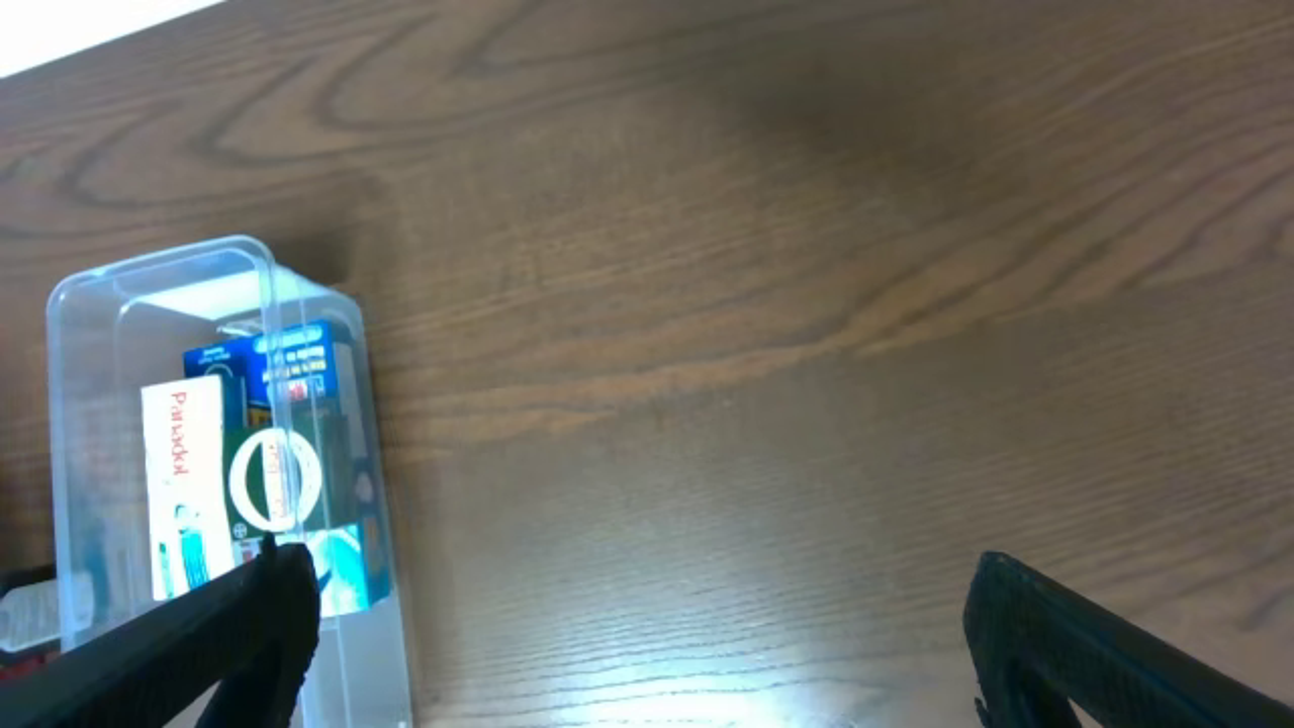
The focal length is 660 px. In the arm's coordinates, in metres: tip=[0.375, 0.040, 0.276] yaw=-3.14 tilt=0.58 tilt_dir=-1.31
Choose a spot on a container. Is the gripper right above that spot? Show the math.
Container: at (142, 310)
Going straight down, the gripper lands at: (726, 486)
Gap right in the picture ~ -0.334 m
Gap up in the picture ~ 0.098 m
Picture right, in the arm's axes = (cos(yaw), sin(yaw)) = (cos(-3.14), sin(-3.14)) = (-1.000, -0.002)
Picture up, in the arm's axes = (-sin(yaw), cos(yaw)) = (0.002, -1.000)
Move = gap right * picture right + gap up * picture up = -0.334 * (-1.000, -0.002) + 0.098 * (0.002, -1.000) = (0.334, -0.097) m
Goal = tip + move = (0.375, 0.040) + (0.334, -0.097) = (0.709, -0.057) m
Distance to move = sqrt(0.334**2 + (-0.097)**2) = 0.348 m
Lined up (within 0.02 m)? 0.348 >= 0.02, so no
